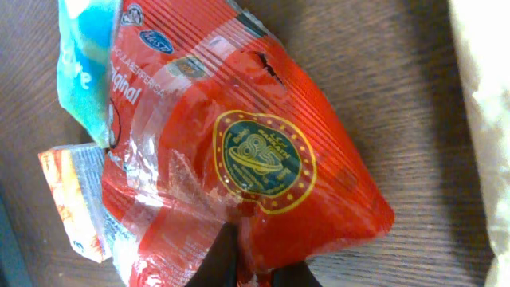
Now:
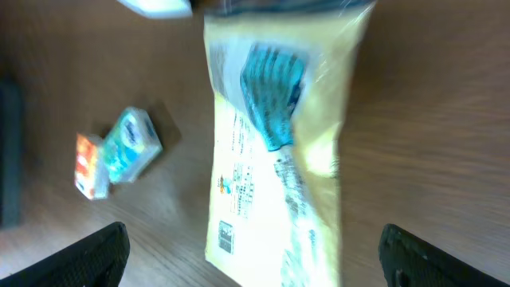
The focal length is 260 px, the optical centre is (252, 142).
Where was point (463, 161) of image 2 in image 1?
out of view
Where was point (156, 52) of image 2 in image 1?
out of view
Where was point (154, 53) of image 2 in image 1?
out of view
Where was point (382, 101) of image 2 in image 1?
out of view
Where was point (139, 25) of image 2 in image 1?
out of view
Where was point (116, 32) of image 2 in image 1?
out of view
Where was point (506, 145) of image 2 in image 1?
out of view
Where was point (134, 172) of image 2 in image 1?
hidden
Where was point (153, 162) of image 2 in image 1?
hidden
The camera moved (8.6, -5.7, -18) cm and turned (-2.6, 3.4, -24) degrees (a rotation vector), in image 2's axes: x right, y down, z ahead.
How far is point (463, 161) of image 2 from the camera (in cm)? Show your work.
Match in image 1: out of view, so can't triangulate
Depth ~ 15.2 cm
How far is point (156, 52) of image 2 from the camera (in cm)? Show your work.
Match in image 1: out of view, so can't triangulate
Depth ~ 30.6 cm
